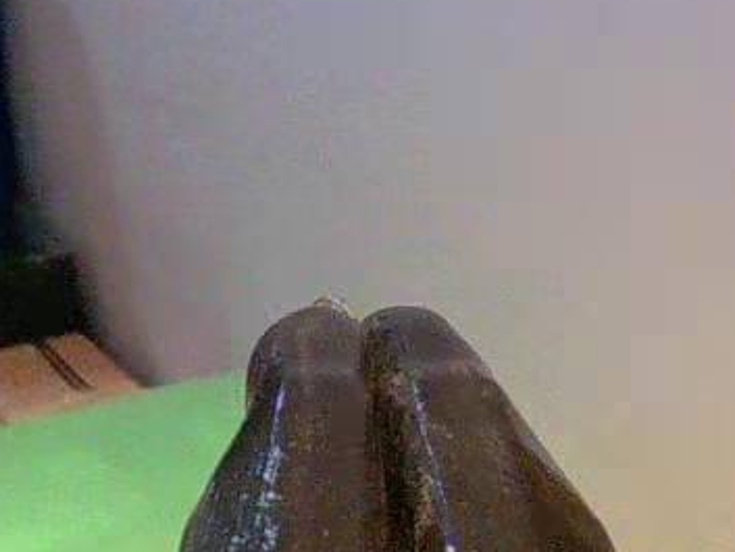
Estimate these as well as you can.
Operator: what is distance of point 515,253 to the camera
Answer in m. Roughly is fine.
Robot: 0.45
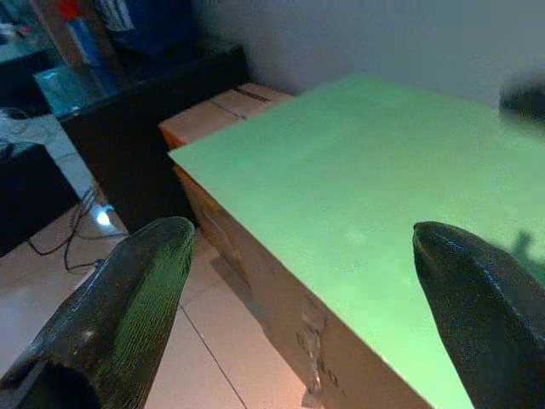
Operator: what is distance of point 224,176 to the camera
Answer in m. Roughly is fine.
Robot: 0.50
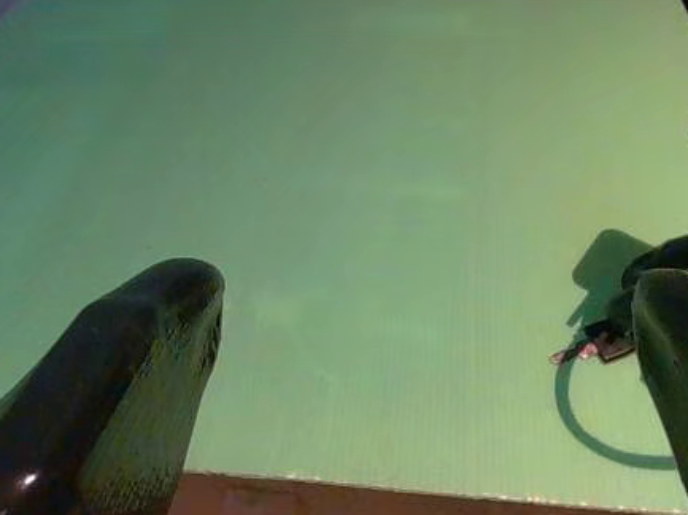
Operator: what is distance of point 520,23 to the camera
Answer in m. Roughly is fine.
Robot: 0.50
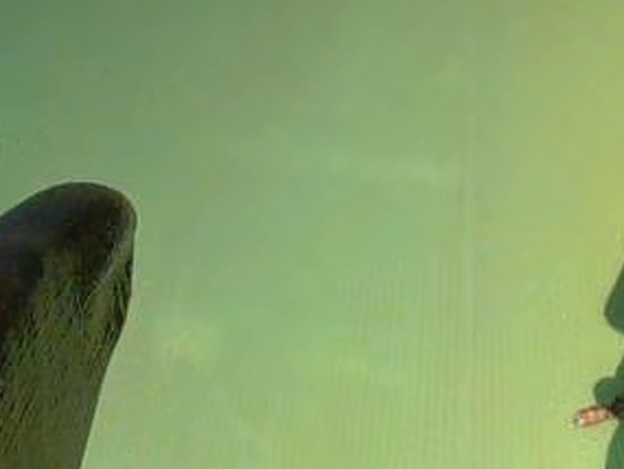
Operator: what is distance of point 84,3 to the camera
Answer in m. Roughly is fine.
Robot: 0.47
